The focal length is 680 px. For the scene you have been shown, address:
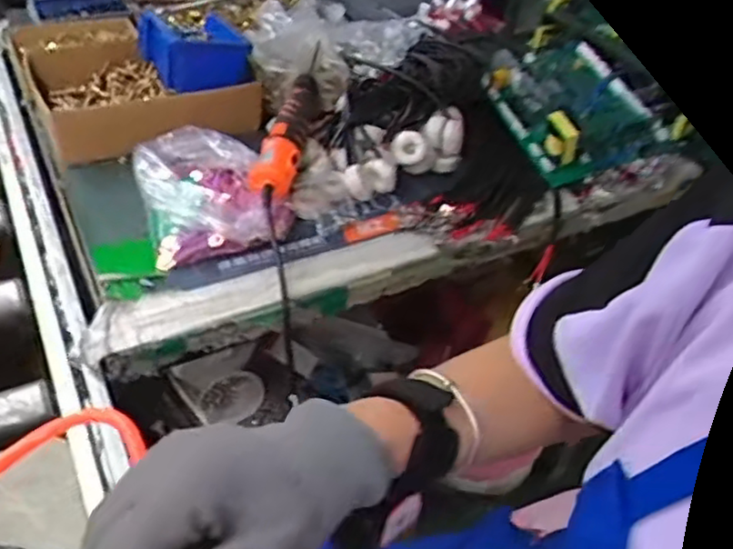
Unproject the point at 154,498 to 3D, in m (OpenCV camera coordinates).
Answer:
(-0.087, 0.092, 0.277)

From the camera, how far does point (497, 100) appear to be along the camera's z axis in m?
0.90

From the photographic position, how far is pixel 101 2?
1.06m

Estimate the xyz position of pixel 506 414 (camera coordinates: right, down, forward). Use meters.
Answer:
(0.088, 0.088, 0.427)

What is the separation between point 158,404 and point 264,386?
0.15 metres

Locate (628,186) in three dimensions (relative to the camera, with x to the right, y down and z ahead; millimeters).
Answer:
(322, -108, 831)

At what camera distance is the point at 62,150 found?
2.639ft

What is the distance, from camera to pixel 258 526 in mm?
277

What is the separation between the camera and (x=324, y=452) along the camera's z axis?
0.31 m

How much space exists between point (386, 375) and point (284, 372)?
5.93 inches

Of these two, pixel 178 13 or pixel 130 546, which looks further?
pixel 178 13

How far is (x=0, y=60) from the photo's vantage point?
3.227 feet

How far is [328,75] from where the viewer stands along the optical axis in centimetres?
91.8

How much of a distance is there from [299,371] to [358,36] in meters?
0.52

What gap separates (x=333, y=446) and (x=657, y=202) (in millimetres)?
680

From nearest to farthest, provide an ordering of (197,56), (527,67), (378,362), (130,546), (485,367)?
1. (130,546)
2. (485,367)
3. (197,56)
4. (527,67)
5. (378,362)

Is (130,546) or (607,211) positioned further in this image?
(607,211)

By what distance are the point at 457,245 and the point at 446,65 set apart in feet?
1.21

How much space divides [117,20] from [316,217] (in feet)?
1.69

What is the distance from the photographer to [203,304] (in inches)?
25.42

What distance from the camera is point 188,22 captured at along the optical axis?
1066mm

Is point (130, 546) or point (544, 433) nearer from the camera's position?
point (130, 546)

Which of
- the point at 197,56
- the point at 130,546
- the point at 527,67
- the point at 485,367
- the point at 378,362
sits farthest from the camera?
the point at 378,362
